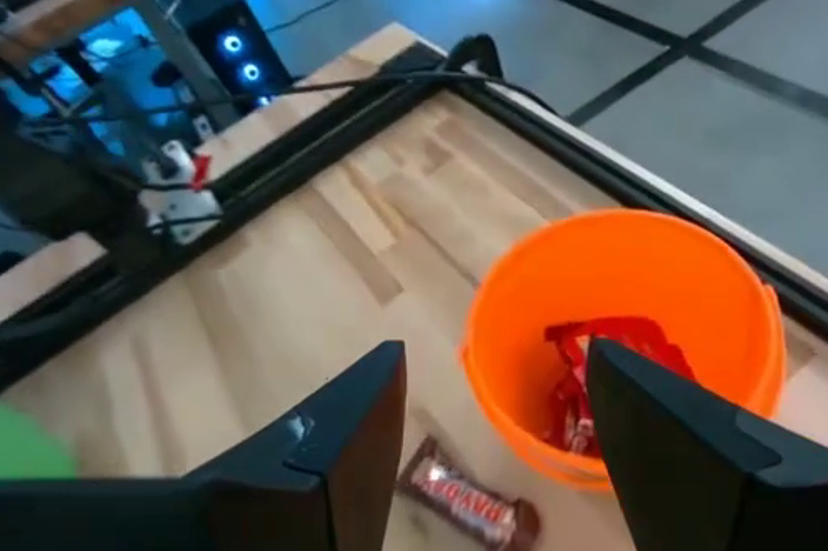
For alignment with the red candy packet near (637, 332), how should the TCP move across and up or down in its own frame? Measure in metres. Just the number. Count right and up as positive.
0.101, -0.097
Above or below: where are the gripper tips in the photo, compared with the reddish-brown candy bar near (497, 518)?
above
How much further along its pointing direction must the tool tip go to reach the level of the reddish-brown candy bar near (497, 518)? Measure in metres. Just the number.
0.153
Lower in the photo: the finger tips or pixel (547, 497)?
pixel (547, 497)
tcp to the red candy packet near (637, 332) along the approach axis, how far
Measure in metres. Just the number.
0.215
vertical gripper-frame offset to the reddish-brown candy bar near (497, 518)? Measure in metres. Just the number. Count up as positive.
-0.188
